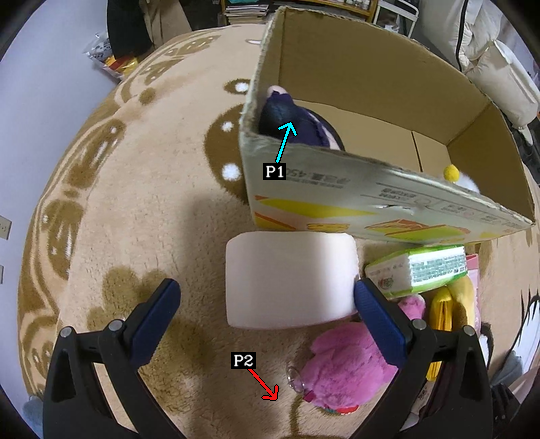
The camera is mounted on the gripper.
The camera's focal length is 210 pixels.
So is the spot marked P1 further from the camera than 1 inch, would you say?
Yep.
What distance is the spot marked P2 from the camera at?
Approximately 4.5 inches.
